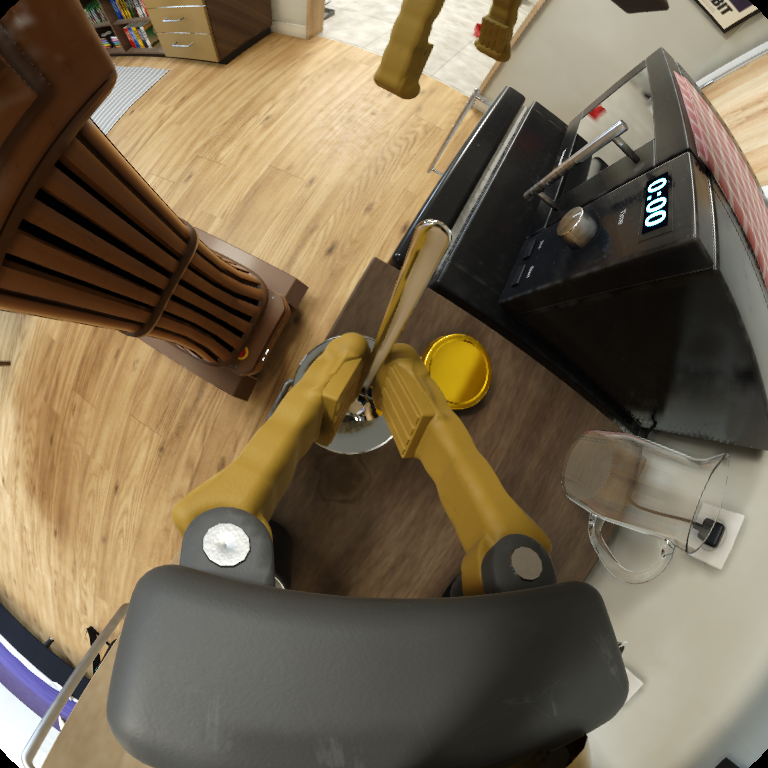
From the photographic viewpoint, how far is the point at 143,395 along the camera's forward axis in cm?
105.5

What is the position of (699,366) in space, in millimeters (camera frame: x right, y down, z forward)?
(315, -17, 207)

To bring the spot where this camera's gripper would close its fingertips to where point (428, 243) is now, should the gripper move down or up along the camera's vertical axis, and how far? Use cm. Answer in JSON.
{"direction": "up", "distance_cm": 2.8}

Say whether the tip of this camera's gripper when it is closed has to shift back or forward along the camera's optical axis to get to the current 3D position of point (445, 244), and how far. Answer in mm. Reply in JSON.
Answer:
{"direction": "back", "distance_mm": 62}

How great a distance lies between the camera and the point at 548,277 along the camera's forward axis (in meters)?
0.282

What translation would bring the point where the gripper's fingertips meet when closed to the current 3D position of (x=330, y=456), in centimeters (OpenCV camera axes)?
(-5.1, 8.4, 19.3)

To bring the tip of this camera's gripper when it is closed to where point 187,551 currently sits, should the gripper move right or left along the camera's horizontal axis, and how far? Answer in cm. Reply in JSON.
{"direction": "left", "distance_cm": 3.0}

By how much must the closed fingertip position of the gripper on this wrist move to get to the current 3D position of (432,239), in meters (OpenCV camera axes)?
(0.018, -0.029, -0.062)

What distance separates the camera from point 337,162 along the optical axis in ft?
3.769

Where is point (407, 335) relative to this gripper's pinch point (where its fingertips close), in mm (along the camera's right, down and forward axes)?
(30, -44, 201)

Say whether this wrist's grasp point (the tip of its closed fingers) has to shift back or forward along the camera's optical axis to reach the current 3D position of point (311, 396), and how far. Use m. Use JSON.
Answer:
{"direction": "back", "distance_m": 0.042}

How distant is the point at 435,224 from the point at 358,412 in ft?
0.446

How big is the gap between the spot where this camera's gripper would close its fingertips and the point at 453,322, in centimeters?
23.4

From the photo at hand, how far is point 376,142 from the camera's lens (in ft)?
3.846

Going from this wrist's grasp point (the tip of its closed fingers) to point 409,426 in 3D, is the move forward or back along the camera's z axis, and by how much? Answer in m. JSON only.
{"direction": "back", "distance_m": 0.030}

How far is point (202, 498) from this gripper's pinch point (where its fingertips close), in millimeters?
91

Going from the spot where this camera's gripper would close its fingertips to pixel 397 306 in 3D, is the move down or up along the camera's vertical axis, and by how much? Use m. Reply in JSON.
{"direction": "up", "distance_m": 0.017}

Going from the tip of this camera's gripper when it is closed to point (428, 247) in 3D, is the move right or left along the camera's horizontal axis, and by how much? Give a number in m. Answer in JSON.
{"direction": "right", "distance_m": 0.017}
